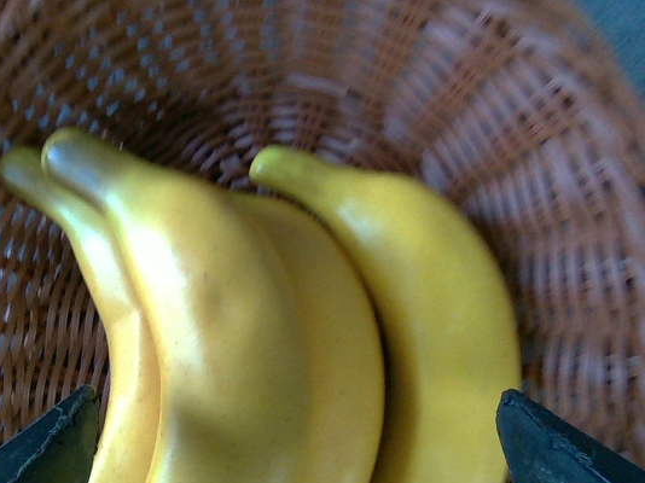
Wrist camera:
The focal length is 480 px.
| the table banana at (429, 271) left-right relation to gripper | right |
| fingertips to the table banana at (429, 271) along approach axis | 2 inches |
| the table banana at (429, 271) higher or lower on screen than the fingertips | higher |
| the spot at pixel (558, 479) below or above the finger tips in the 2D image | below |
